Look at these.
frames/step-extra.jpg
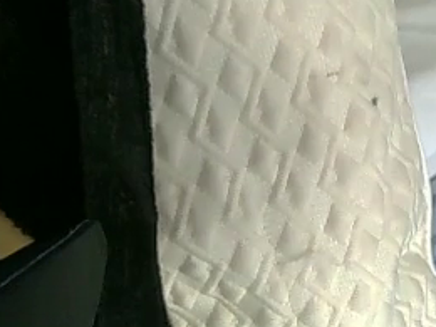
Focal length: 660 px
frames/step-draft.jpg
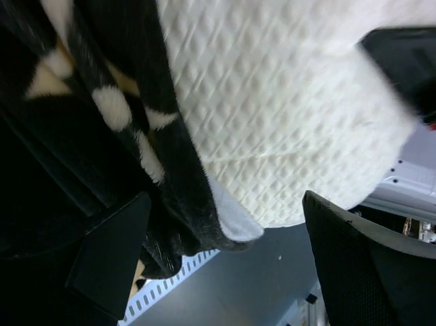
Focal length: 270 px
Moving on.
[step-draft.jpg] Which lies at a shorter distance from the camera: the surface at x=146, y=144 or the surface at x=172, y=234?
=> the surface at x=146, y=144
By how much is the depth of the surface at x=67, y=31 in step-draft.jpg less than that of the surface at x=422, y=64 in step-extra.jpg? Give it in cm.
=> 13.0 cm
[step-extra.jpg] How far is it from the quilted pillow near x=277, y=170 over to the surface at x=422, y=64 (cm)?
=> 10.8 cm
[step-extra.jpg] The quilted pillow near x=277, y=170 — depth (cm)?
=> 19.2 cm
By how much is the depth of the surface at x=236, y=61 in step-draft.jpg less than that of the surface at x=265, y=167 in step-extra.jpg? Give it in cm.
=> 3.0 cm
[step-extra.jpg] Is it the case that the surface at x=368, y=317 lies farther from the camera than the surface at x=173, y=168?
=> yes
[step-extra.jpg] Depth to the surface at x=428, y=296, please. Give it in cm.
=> 24.0 cm
